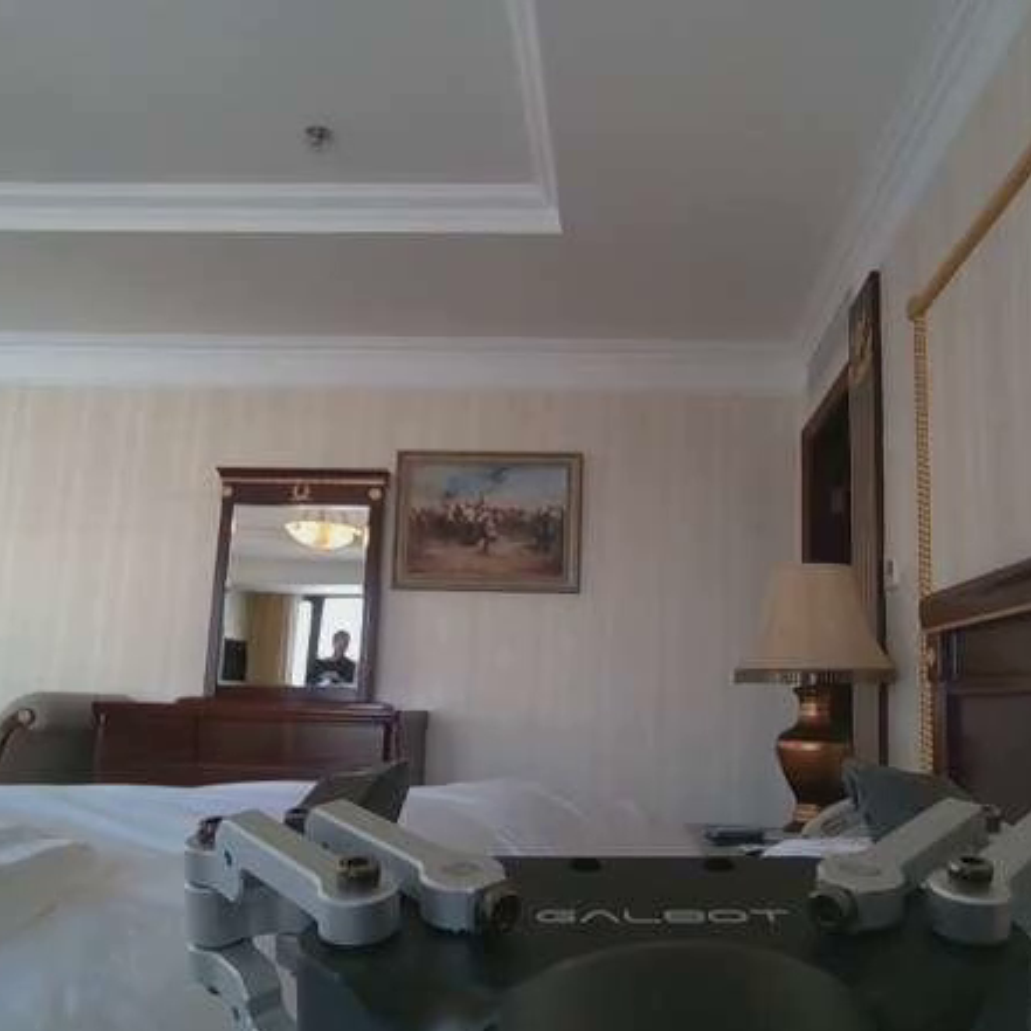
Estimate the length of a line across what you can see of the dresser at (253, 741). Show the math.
Physical size ≈ 120.6 cm
Edge pixels: (97, 741), (424, 741)
Apparent size = 424 - 97 = 327 px
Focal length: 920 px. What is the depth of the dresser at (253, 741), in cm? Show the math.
Depth = focal length × physical size / apparent size = 920 × 120.6 / 327 = 339.3 cm
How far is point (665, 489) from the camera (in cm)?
394.3
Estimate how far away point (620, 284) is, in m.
3.486
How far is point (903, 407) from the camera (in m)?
2.506
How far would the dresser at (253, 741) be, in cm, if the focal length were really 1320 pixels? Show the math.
Depth = focal length × physical size / apparent size = 1320 × 120.6 / 327 = 486.8 cm
